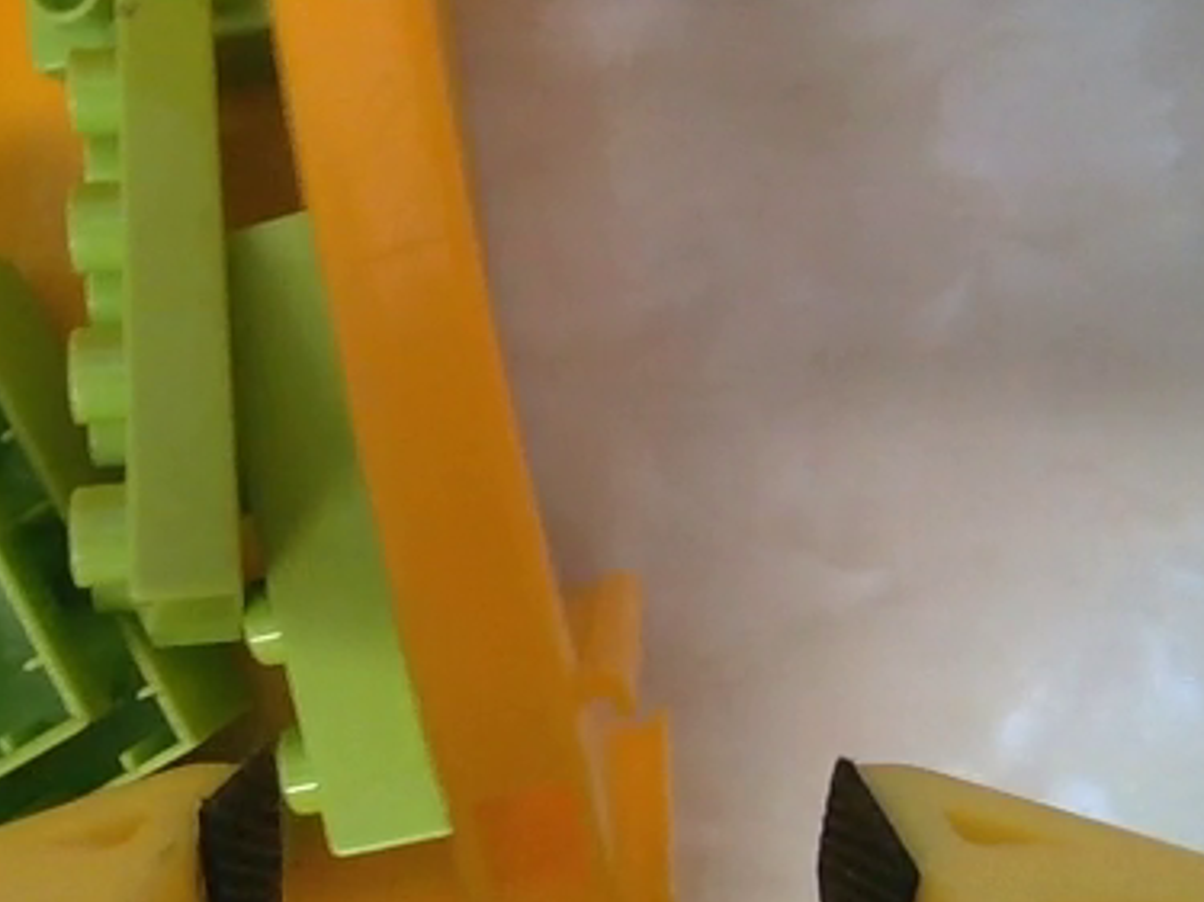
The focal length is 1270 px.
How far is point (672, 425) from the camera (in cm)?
15.5
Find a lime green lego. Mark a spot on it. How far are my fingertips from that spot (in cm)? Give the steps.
Where the fingertips would meet: pixel (548, 827), depth ≈ 9.3 cm
Lime green lego: pixel (357, 768), depth ≈ 12.5 cm
Ahead = object depth - fingertip depth = 12.5 - 9.3 = 3.2 cm
Right of the fingertips ≈ -1.9 cm
Down from the fingertips ≈ 0.6 cm
Distance = √(ahead² + right² + down²) = √(3.2² + (-1.9)² + 0.6²) = 3.8 cm
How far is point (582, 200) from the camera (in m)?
0.157
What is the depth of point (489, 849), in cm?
7.9
